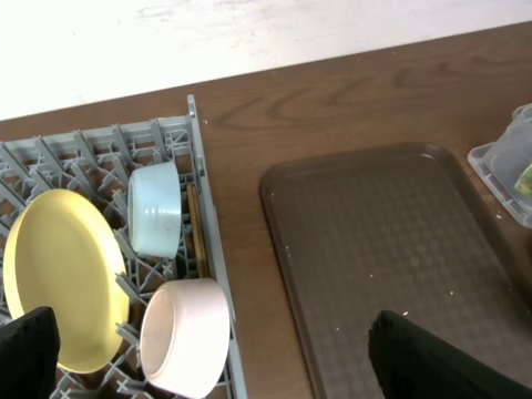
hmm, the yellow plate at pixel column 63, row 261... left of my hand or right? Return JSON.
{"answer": "left"}
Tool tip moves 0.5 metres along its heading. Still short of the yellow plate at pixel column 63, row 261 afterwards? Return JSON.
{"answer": false}
